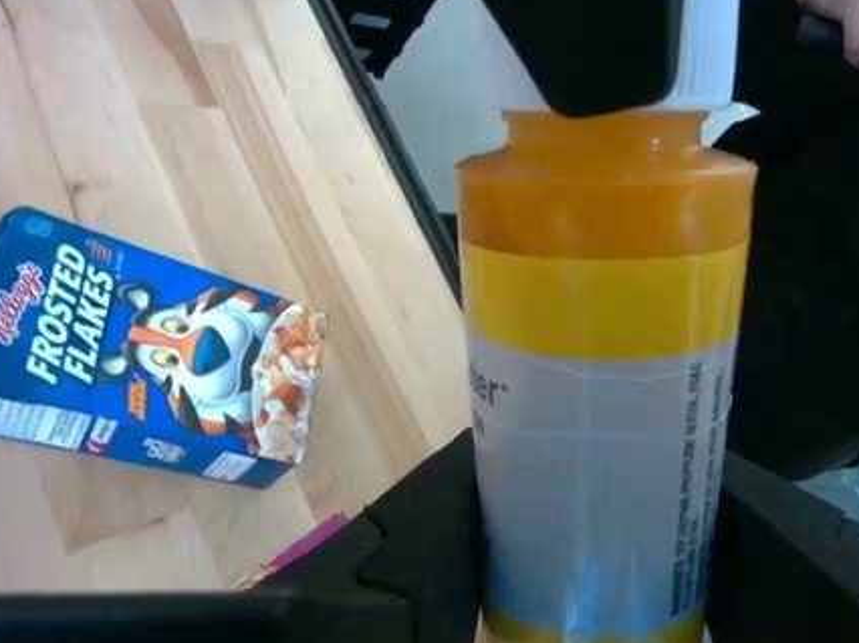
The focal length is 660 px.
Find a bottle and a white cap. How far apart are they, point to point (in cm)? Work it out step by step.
Bottle: pixel (605, 208), depth: about 6.1 cm
White cap: pixel (712, 43), depth: about 6.2 cm
Difference in the image plane: about 1.9 cm
Depth difference = 6.2 - 6.1 = 0.1 cm
Distance = sqrt(difference in the image plane^2 + depth difference^2) = sqrt(1.9^2 + 0.1^2) = 1.9 cm
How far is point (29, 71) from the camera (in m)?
0.301
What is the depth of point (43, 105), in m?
0.298
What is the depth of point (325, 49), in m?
0.438
